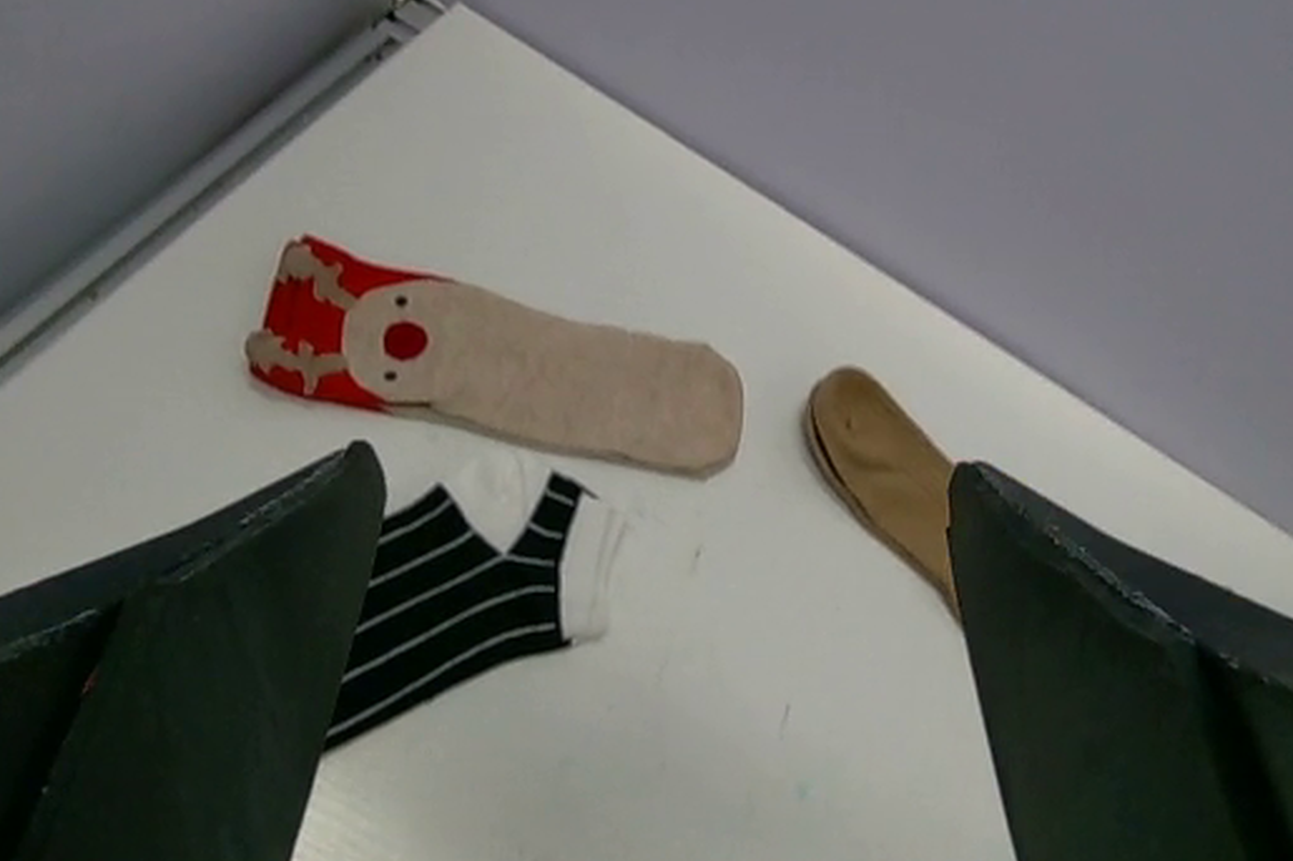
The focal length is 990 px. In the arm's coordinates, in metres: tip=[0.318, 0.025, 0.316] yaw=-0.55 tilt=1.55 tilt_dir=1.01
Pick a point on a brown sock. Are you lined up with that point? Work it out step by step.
Brown sock: at (874, 455)
Spot straight below the gripper: (349, 859)
Offset right in the picture: about 0.235 m
Offset up in the picture: about 0.227 m
Picture right, in the arm's axes = (cos(yaw), sin(yaw)) = (cos(-0.55), sin(-0.55)) = (0.853, -0.523)
Picture up, in the arm's axes = (-sin(yaw), cos(yaw)) = (0.523, 0.853)
Move = offset right * picture right + offset up * picture up = 0.235 * (0.853, -0.523) + 0.227 * (0.523, 0.853) = (0.319, 0.071) m
New position = tip + move = (0.318, 0.025) + (0.319, 0.071) = (0.637, 0.096) m
Length of the move = sqrt(0.319^2 + 0.071^2) = 0.327 m
Lined up (within 0.02 m)? 0.327 >= 0.02, so no
